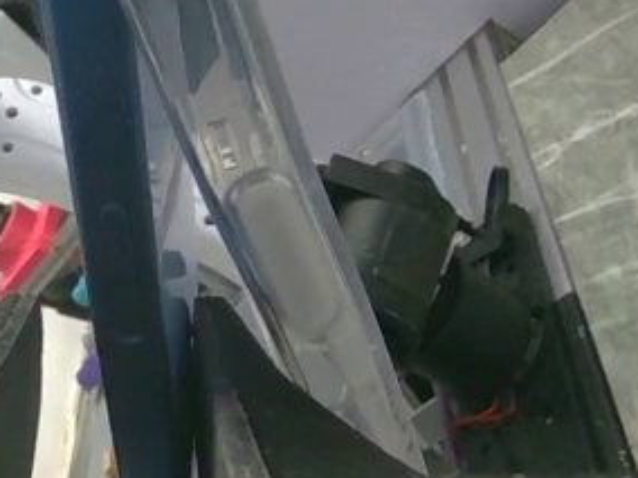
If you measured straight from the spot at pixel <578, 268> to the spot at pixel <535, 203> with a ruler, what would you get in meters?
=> ~0.066m
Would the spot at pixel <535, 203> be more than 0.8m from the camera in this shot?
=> no
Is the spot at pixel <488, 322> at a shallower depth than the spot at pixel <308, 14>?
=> yes
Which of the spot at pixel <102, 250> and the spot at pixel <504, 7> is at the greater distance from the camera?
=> the spot at pixel <504, 7>
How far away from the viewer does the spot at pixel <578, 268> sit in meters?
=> ~0.551m
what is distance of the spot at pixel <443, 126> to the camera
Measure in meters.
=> ~0.732m
